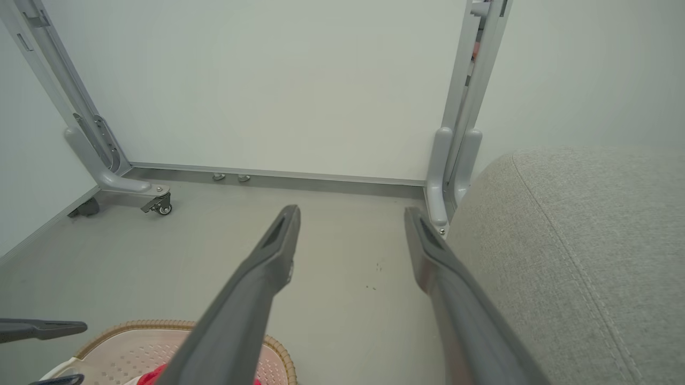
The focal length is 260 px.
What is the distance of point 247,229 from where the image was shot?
69.1cm

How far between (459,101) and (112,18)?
0.807m

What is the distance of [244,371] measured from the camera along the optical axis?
0.060 meters

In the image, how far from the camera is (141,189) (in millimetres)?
710

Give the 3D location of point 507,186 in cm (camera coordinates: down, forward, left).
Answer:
(-0.7, 31.5, -20.0)

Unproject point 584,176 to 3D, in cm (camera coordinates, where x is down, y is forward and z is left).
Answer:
(-1.6, 26.7, -25.4)

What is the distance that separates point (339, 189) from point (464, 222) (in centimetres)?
47.7

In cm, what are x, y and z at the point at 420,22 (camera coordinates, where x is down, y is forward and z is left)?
(-32.9, 50.1, -15.3)

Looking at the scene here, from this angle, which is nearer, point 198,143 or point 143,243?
point 143,243

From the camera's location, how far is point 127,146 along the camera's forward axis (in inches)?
31.07

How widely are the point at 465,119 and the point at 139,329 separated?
705 mm

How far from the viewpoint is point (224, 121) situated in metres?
0.691

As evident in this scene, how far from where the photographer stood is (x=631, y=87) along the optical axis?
49.9 centimetres

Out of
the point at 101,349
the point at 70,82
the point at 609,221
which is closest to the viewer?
the point at 609,221

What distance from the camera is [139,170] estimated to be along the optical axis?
0.892 m

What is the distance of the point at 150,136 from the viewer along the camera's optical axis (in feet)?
2.473

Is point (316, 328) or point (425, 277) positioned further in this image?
point (316, 328)

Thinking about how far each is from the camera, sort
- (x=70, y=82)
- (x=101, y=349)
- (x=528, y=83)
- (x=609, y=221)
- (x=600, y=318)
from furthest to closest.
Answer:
(x=70, y=82)
(x=528, y=83)
(x=101, y=349)
(x=609, y=221)
(x=600, y=318)

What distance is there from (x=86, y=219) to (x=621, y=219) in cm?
111.1

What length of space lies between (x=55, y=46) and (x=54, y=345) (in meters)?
0.683

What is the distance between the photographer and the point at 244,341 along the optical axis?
6.2cm

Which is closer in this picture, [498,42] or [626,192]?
[626,192]

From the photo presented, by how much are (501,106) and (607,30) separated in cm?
21.3
